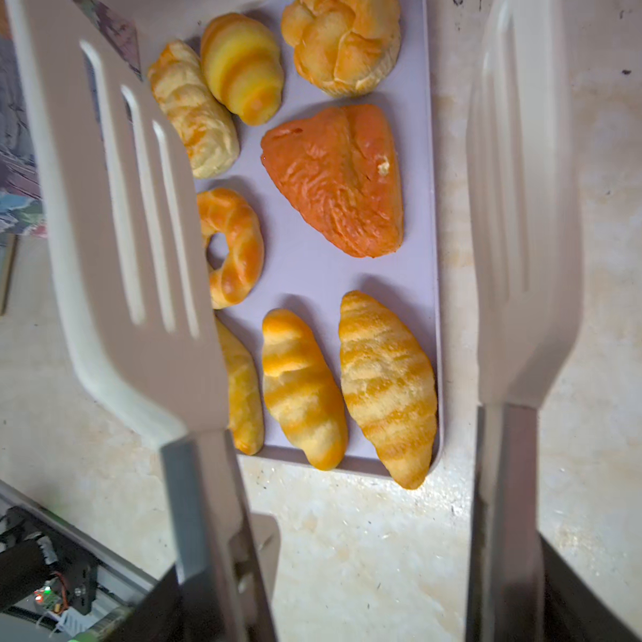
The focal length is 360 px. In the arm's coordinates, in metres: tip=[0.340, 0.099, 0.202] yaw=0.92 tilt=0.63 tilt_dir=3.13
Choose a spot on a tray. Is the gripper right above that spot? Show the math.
Tray: at (310, 273)
Spot straight below the gripper: (358, 518)
Error right in the image: about -0.126 m
Error up in the image: about 0.088 m
Image right, in the arm's axes = (cos(yaw), sin(yaw)) = (cos(0.92), sin(0.92)) = (0.606, 0.796)
Image up, in the arm's axes = (-sin(yaw), cos(yaw)) = (-0.796, 0.606)
Move = error right * image right + error up * image up = -0.126 * (0.606, 0.796) + 0.088 * (-0.796, 0.606) = (-0.146, -0.047) m
Goal = tip + move = (0.340, 0.099) + (-0.146, -0.047) = (0.194, 0.052) m
Length of the move = sqrt((-0.146)^2 + (-0.047)^2) = 0.153 m
Lined up (within 0.02 m)? 0.153 >= 0.02, so no
